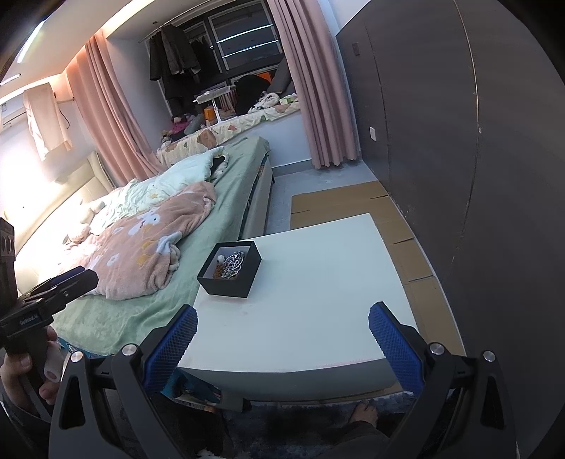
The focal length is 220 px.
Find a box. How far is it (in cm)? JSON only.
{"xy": [238, 287], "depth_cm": 42.6}
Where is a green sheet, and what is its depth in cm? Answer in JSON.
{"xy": [132, 322], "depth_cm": 45.5}
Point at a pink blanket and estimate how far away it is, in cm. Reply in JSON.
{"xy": [134, 257], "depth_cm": 56.5}
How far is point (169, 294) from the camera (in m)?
0.515
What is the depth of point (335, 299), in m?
0.383
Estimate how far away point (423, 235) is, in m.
0.888
